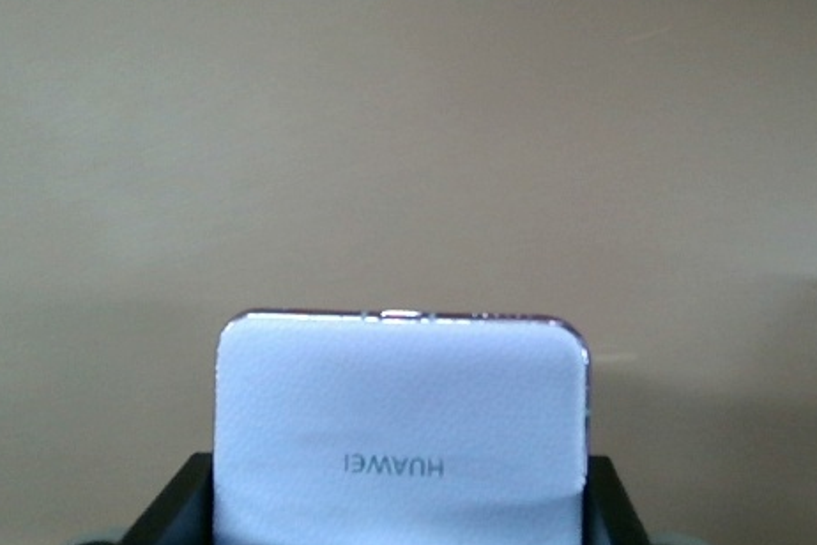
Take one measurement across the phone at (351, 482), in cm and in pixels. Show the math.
Actual size ≈ 7.7 cm
Edge pixels: (214, 482), (584, 482)
Size in pixels = 584 − 214 = 370 px
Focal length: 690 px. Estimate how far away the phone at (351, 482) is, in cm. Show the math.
Distance = focal length × actual size / size in pixels = 690 × 7.7 / 370 = 14.4 cm
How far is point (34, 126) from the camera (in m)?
0.264
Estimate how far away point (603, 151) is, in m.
0.288
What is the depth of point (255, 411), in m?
0.146
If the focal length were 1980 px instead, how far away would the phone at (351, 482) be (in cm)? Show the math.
Distance = focal length × actual size / size in pixels = 1980 × 7.7 / 370 = 41.2 cm
